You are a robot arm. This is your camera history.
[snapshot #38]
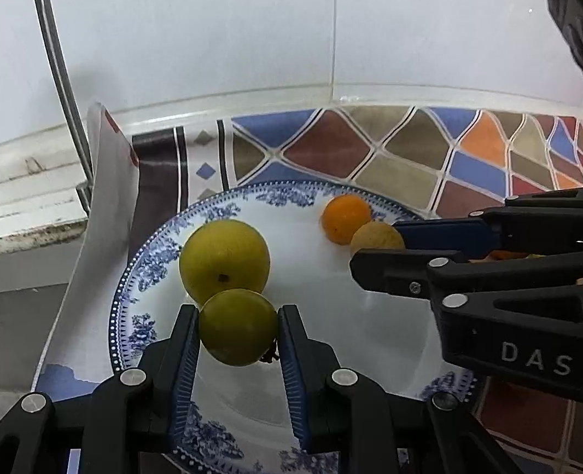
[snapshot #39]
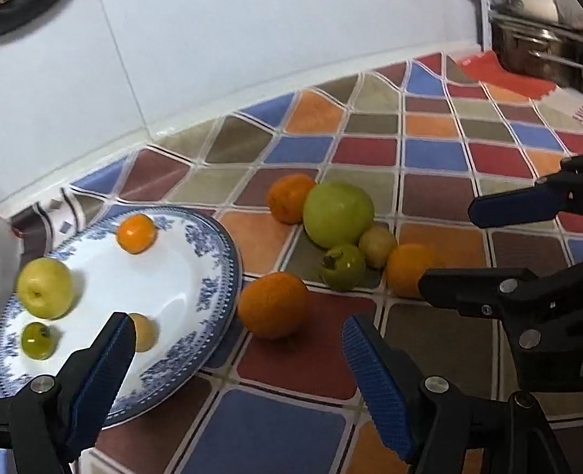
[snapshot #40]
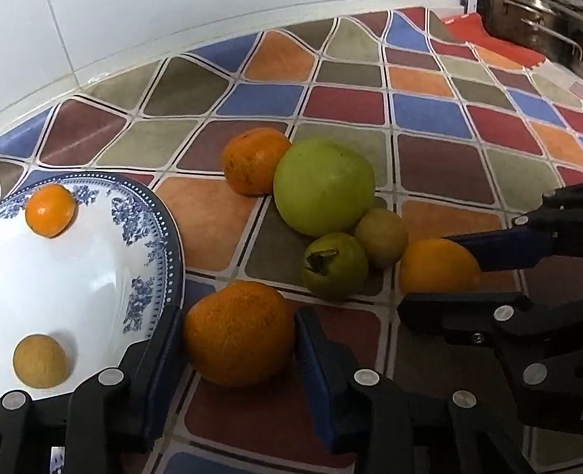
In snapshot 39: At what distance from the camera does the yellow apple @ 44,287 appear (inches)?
I'd say 7.7 inches.

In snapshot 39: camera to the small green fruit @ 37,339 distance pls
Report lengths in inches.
Its depth is about 7.0 inches.

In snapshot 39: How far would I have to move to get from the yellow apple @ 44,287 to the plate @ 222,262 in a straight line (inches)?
My estimate is 5.4 inches.

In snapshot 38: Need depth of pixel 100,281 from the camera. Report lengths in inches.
Close to 6.7 inches.

